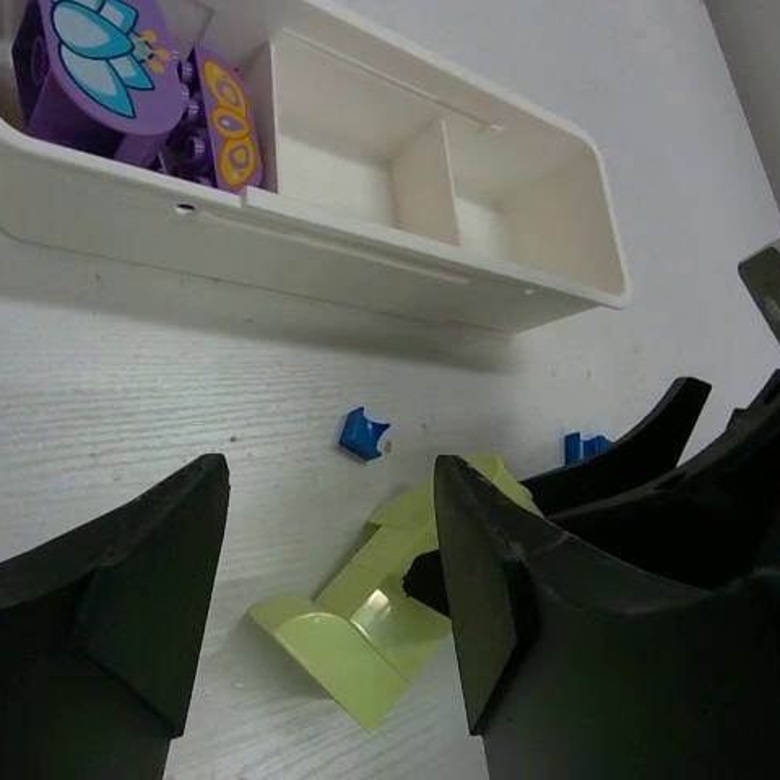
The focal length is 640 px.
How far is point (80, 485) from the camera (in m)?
0.199
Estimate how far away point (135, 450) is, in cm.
21.1
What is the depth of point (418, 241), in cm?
22.5
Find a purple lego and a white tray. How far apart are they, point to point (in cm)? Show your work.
Purple lego: pixel (103, 93), depth: about 17.4 cm
White tray: pixel (428, 195), depth: about 29.1 cm
Gap across the image: about 10.2 cm
Depth gap = 29.1 - 17.4 = 11.7 cm
Distance = sqrt(gap across the image^2 + depth gap^2) = sqrt(10.2^2 + 11.7^2) = 15.5 cm
